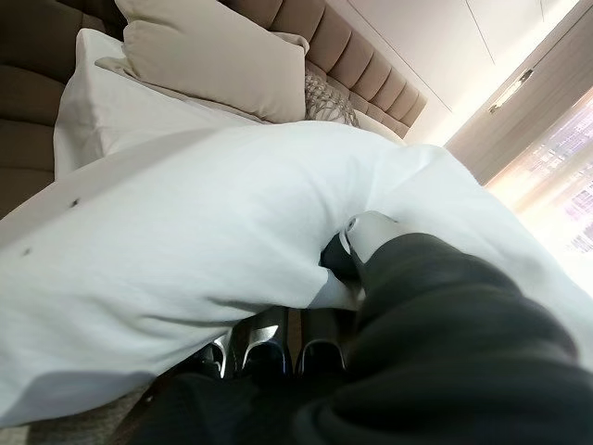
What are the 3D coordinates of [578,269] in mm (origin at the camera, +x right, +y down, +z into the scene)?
(2087, 343, 2068)

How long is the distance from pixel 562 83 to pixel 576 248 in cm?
115.4

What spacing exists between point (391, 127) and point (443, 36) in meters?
0.51

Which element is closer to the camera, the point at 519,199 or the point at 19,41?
the point at 19,41

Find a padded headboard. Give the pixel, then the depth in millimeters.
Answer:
[343,56], 1224 millimeters

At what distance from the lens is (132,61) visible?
637 millimetres

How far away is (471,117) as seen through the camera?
7.364ft

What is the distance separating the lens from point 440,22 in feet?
4.84

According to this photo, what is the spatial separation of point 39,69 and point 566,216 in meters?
2.98

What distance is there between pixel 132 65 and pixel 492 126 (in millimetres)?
2474

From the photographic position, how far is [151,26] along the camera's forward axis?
25.93 inches

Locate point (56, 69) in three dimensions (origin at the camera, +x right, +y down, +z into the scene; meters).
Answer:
(-0.593, -0.385, 0.713)

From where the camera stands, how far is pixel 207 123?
0.65 metres

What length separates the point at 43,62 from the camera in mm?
697

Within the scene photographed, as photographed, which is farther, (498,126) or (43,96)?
(498,126)

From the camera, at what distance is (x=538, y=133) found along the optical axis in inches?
80.57

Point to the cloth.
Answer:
[186,241]

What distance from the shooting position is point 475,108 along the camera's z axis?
2.22 meters

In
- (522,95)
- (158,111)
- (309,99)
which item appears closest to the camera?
(158,111)
